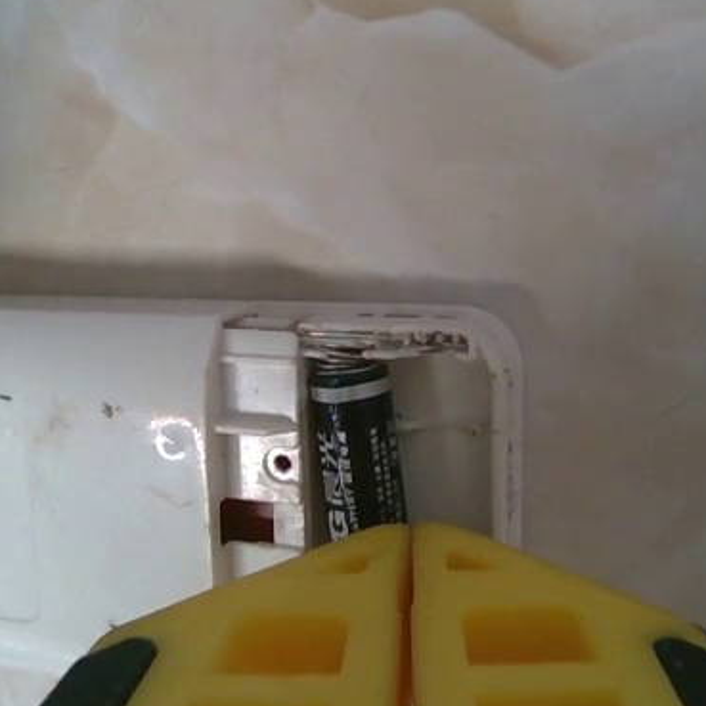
1. How far is the dark battery near (351, 397) from the tool's pointing line, up or down, in the wrist camera image in cm? Positive means up.
1.8
2. L/R offset to the dark battery near (351, 397) from the tips in cm? Positive means right.
-0.6
